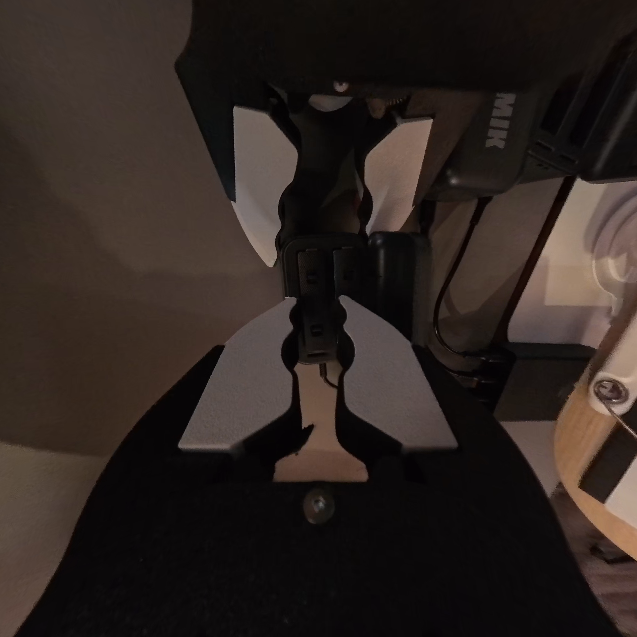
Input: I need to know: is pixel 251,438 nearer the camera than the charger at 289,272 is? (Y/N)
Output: Y
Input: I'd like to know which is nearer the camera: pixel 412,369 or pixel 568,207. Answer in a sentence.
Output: Pixel 412,369 is closer.
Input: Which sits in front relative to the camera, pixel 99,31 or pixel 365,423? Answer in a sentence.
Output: I'd say pixel 365,423.
